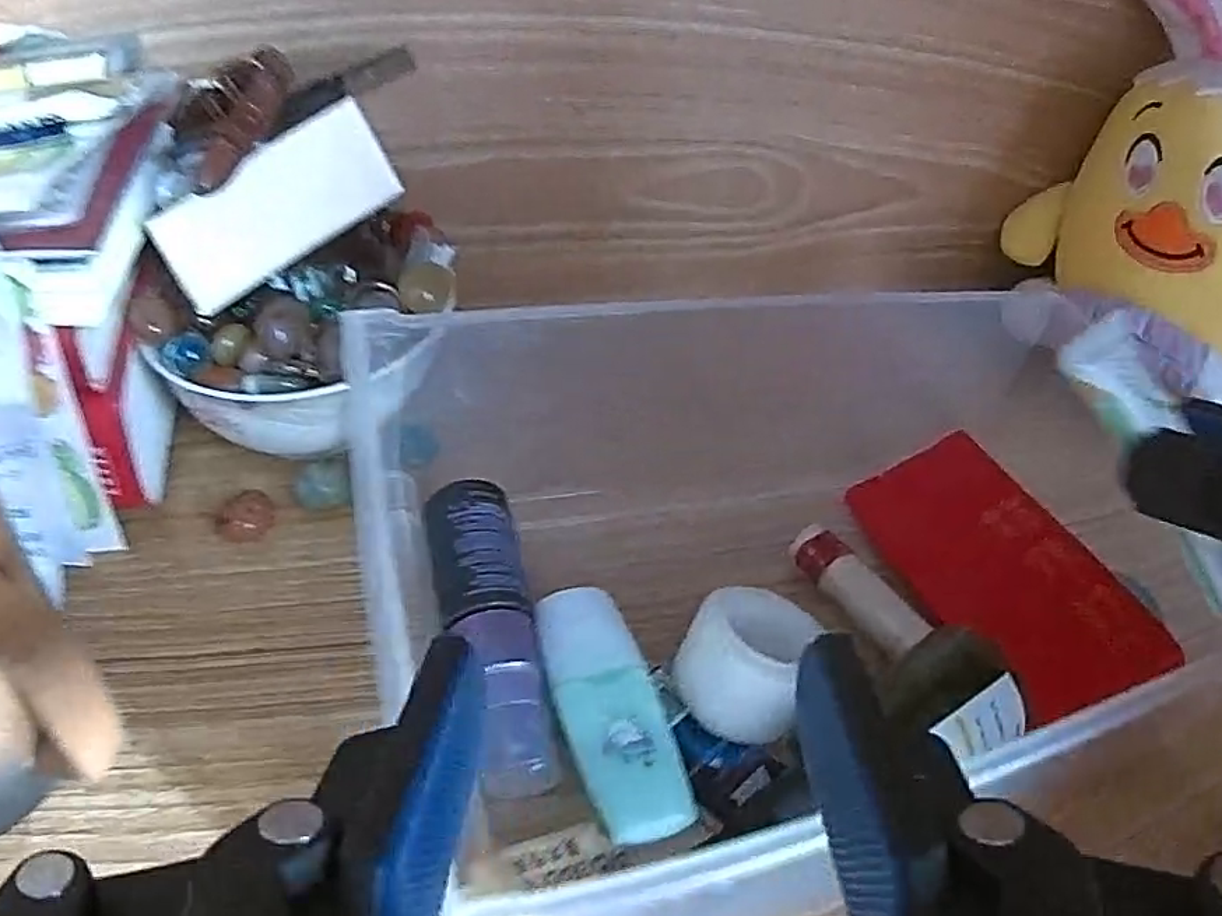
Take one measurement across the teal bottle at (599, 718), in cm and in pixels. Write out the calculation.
True span ≈ 2.6 cm
Edge pixels: (562, 732), (662, 697)
Span in pixels = √((662 - 562)² + (732 - 697)²) = 106 px
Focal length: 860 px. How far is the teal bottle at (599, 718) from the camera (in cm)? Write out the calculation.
Depth = focal length · true span / span in pixels = 860 · 2.6 / 106 = 21.1 cm
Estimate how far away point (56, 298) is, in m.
0.185
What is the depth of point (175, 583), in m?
0.235
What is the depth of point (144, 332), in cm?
23.0
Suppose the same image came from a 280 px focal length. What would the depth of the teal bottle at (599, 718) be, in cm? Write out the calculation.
Depth = focal length · true span / span in pixels = 280 · 2.6 / 106 = 6.9 cm
